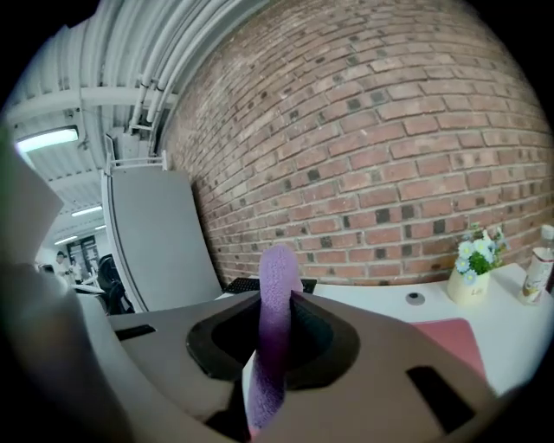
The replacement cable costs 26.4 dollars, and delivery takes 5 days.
Query: Which sits further from the lens, the point at (x=275, y=294) or point (x=293, y=104)? Reply in plain English.
Result: Point (x=293, y=104) is further away.
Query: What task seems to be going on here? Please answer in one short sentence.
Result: The gripper seems to be picking up or moving a purple object above a table.
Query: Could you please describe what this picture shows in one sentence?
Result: A wide-angle view from a gripper shows it holding a soft-looking purple object over a white table, with flowers in a pale pot and a bottle on the right and a brick wall behind.
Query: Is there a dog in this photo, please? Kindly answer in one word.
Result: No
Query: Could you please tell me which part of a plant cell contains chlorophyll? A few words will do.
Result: The chloroplasts
Query: ok so point (x=279, y=144) and point (x=208, y=131), which one is further away from the camera in this shot
Reply in plain English.
Result: It's point (x=208, y=131).
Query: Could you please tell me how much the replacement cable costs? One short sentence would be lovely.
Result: The replacement cable costs 26.4 dollars.
